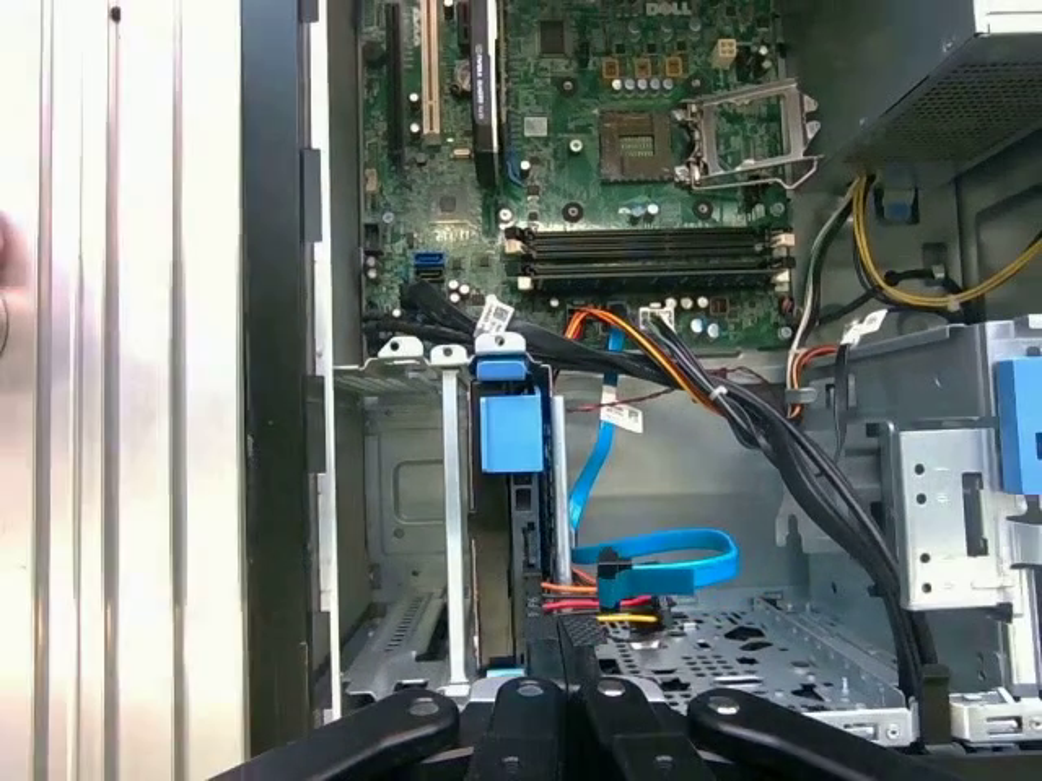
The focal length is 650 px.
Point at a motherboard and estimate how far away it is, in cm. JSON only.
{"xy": [573, 153], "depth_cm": 37.0}
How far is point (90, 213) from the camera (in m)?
0.383
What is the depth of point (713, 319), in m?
0.366
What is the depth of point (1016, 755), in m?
0.207
